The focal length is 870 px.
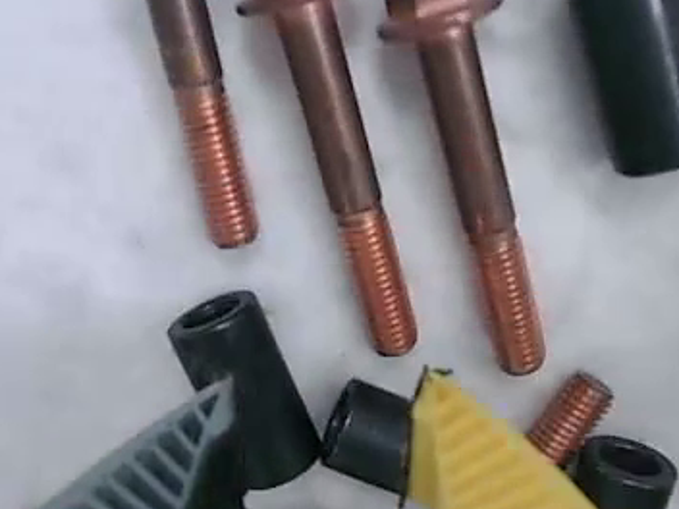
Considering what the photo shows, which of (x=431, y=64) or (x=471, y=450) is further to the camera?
(x=431, y=64)

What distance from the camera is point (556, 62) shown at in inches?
6.27

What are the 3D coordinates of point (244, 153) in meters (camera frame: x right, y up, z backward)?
(-0.018, 0.020, -0.168)

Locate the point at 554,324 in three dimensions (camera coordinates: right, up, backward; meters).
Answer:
(0.043, -0.014, -0.174)

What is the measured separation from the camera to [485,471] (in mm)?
106

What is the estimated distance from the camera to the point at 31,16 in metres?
0.17

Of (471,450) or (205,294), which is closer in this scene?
(471,450)

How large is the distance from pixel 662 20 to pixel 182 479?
3.99 inches

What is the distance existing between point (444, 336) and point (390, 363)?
0.041 ft

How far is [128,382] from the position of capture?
0.19 metres

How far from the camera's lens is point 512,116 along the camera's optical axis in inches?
6.39

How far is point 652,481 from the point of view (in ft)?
0.54

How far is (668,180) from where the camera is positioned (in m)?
0.16

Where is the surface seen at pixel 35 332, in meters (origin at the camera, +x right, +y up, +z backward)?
(-0.065, -0.017, -0.185)

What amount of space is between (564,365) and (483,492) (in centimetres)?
8.0

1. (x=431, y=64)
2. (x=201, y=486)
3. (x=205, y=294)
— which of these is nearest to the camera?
(x=201, y=486)

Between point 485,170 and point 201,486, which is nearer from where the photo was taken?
point 201,486

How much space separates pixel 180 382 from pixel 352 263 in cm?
5.0

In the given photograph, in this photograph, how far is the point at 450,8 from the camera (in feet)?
0.46

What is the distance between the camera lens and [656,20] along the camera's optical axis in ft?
0.46

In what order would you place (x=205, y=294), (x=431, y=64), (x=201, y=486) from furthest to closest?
(x=205, y=294), (x=431, y=64), (x=201, y=486)

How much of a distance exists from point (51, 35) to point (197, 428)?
3.50 inches
